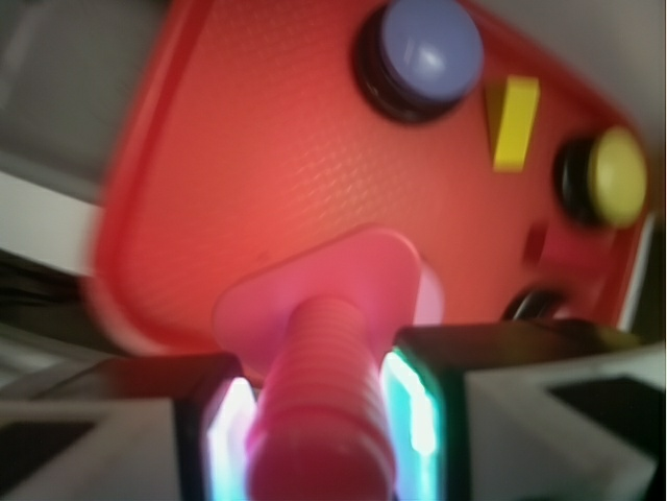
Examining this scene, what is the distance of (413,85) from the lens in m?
0.213

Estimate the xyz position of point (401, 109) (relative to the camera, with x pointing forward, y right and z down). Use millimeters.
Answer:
(228, 57, -98)

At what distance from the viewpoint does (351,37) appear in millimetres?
229

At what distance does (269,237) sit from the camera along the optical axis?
0.226 m

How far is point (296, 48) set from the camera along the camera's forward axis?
222 millimetres

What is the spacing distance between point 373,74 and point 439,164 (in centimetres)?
7.9

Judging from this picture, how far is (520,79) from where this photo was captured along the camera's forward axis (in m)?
0.261

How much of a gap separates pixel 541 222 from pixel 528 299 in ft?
0.207

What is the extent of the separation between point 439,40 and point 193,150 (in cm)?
17.1

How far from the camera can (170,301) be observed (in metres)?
0.215

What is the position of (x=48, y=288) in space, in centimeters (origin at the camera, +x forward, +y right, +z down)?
(20.0, -16.4, 2.0)

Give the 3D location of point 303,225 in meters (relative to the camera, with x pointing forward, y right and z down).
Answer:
(0.231, -0.009, -0.020)

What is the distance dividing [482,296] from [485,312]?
0.013m

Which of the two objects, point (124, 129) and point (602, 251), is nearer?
point (124, 129)

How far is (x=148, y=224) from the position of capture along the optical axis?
210mm

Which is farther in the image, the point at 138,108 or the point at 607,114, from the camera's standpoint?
the point at 607,114

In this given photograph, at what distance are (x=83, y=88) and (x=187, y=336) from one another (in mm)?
165

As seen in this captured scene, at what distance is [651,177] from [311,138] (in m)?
0.335

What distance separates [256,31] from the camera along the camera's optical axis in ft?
0.706

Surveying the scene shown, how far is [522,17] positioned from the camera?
25.7cm
